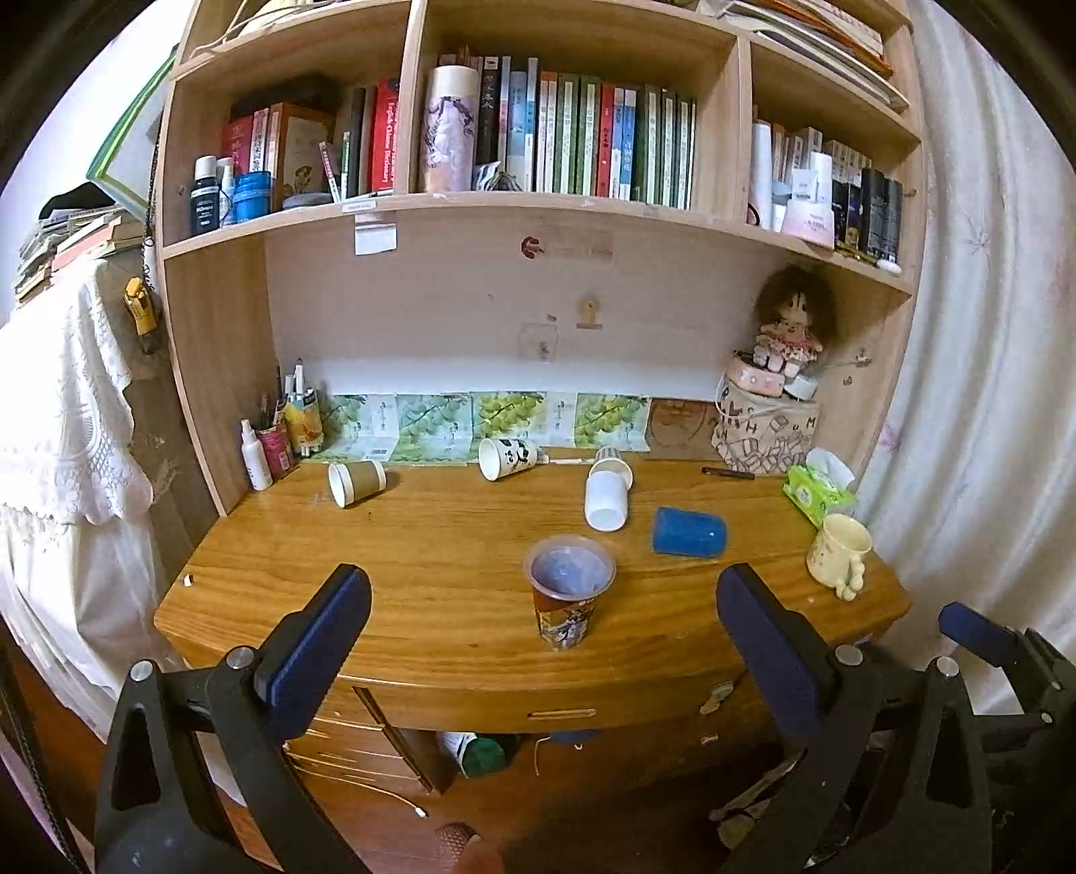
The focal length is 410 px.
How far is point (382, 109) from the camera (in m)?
0.40
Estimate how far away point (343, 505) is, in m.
0.60
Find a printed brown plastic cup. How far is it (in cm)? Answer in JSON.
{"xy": [569, 569], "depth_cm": 41.2}
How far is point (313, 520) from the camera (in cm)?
57.1
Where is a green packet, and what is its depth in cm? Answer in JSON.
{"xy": [808, 489], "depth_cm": 61.7}
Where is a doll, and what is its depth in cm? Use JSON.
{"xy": [793, 308], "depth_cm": 64.0}
